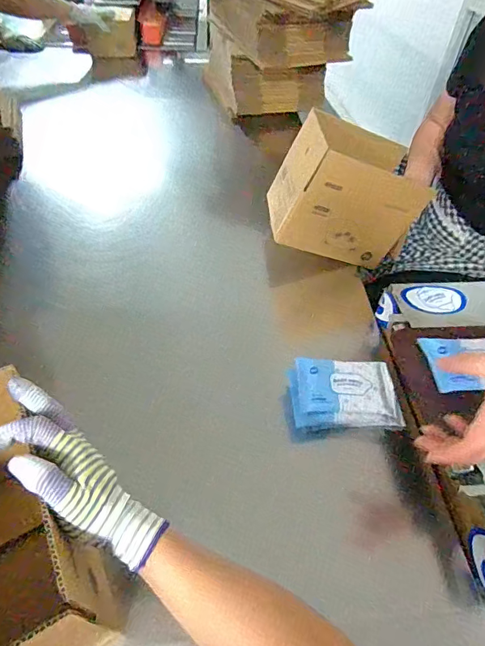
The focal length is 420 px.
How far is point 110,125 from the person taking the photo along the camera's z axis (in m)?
1.965

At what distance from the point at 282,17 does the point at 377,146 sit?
45.7 centimetres

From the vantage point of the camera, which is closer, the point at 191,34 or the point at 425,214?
the point at 425,214

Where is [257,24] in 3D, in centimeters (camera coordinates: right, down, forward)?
(4.0, -79.5, 111.8)

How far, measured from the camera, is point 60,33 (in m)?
1.777

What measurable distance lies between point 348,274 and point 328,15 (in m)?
0.742

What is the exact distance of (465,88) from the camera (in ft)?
2.893

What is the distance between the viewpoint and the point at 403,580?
0.608 metres

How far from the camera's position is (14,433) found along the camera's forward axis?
35.4 centimetres

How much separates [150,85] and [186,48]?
341 millimetres

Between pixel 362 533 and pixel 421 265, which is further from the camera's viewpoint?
pixel 421 265

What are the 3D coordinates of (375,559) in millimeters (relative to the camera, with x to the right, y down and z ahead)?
(209, 371, 660)

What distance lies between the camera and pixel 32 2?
5.521ft

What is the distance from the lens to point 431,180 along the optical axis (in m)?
0.990

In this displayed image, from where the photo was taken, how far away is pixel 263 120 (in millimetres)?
1326

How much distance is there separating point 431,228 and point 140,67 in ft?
5.382

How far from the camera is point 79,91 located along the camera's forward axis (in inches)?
73.90

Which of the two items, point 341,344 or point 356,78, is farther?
point 356,78

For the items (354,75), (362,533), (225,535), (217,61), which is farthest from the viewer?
(354,75)

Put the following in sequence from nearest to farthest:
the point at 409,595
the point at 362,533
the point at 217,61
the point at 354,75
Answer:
the point at 409,595 < the point at 362,533 < the point at 217,61 < the point at 354,75

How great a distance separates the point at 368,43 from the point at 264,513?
81.60 inches

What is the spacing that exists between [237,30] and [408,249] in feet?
2.634

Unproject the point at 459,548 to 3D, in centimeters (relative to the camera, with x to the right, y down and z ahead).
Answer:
(27.0, 28.2, 52.3)
